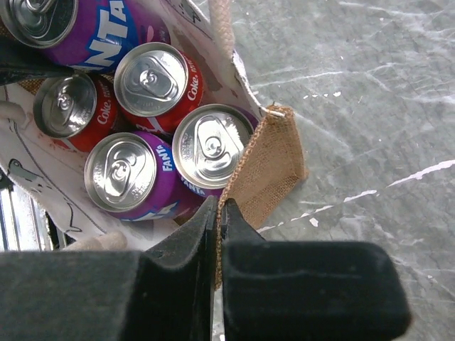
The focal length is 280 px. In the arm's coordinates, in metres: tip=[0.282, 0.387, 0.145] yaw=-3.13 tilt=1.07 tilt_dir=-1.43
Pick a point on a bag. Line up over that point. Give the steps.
Bag: at (47, 170)
Where the gripper would land: (258, 208)
Error right in the picture ≈ -0.132 m
Error up in the picture ≈ 0.022 m
Picture right, in the arm's axes = (cos(yaw), sin(yaw)) = (cos(-3.13), sin(-3.13)) = (-1.000, -0.012)
Picture up, in the arm's axes = (-sin(yaw), cos(yaw)) = (0.012, -1.000)
Move = error right * picture right + error up * picture up = -0.132 * (-1.000, -0.012) + 0.022 * (0.012, -1.000) = (0.132, -0.020) m
Target = tip + move = (0.282, 0.387) + (0.132, -0.020) = (0.414, 0.367) m
Length of the move = sqrt(0.132^2 + (-0.020)^2) = 0.134 m
Lined up to begin with (within 0.02 m)? 0.134 >= 0.02, so no
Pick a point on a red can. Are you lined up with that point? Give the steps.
Red can: at (158, 87)
Where the gripper would land: (258, 208)
Error right in the picture ≈ -0.052 m
Error up in the picture ≈ 0.078 m
Picture right, in the arm's axes = (cos(yaw), sin(yaw)) = (cos(-3.13), sin(-3.13)) = (-1.000, -0.012)
Picture up, in the arm's axes = (-sin(yaw), cos(yaw)) = (0.012, -1.000)
Move = error right * picture right + error up * picture up = -0.052 * (-1.000, -0.012) + 0.078 * (0.012, -1.000) = (0.053, -0.077) m
Target = tip + move = (0.282, 0.387) + (0.053, -0.077) = (0.335, 0.310) m
Length of the move = sqrt(0.053^2 + (-0.077)^2) = 0.093 m
Lined up (within 0.02 m)? 0.093 >= 0.02, so no
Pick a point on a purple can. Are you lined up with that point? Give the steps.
Purple can: at (84, 35)
Where the gripper would land: (258, 208)
Error right in the picture ≈ -0.084 m
Error up in the picture ≈ 0.098 m
Picture right, in the arm's axes = (cos(yaw), sin(yaw)) = (cos(-3.13), sin(-3.13)) = (-1.000, -0.012)
Picture up, in the arm's axes = (-sin(yaw), cos(yaw)) = (0.012, -1.000)
Move = error right * picture right + error up * picture up = -0.084 * (-1.000, -0.012) + 0.098 * (0.012, -1.000) = (0.085, -0.097) m
Target = tip + move = (0.282, 0.387) + (0.085, -0.097) = (0.367, 0.290) m
Length of the move = sqrt(0.085^2 + (-0.097)^2) = 0.129 m
Lined up (within 0.02 m)? 0.129 >= 0.02, so no
